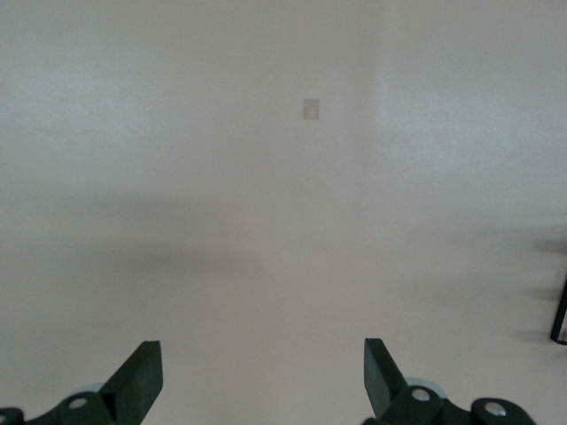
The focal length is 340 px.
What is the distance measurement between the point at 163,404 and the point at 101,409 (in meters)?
0.57

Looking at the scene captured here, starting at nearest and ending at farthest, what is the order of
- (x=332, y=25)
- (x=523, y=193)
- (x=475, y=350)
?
(x=332, y=25)
(x=523, y=193)
(x=475, y=350)

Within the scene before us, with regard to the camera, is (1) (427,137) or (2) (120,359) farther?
(2) (120,359)

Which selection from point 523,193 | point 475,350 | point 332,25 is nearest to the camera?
point 332,25

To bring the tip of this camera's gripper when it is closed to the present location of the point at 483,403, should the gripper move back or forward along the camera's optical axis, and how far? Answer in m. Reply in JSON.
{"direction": "back", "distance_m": 0.065}

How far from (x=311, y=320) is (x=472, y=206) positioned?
308mm

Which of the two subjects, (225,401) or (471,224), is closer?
(471,224)

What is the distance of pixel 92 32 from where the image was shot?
19.12 inches

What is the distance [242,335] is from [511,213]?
465 millimetres

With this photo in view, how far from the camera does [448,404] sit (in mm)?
106

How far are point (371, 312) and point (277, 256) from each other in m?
0.18

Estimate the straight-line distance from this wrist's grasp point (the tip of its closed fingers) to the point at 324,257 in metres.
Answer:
0.38

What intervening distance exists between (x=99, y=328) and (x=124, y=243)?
0.504 feet

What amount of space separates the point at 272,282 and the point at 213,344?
0.15 m

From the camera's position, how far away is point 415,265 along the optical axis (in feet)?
1.77

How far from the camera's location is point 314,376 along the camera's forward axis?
0.57m

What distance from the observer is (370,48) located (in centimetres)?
48.6

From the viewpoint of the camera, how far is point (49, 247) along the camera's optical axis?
1.766 feet

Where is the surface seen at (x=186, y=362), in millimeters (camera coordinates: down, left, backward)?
(244, 166, -570)

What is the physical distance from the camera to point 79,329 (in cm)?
56.1

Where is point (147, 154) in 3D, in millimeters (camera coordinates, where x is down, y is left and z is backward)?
(-93, 208, -514)

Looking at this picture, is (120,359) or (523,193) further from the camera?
(120,359)

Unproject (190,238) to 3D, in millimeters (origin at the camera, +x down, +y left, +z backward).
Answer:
(35, 148, -535)

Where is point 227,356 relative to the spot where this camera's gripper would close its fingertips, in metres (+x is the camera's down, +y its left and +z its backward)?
(0.170, 0.088, -0.403)

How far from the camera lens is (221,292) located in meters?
0.55

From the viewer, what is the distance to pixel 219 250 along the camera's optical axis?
1.763 ft

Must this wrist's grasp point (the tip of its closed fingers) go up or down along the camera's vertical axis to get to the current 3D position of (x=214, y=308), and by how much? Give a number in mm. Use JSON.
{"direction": "down", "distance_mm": 87}
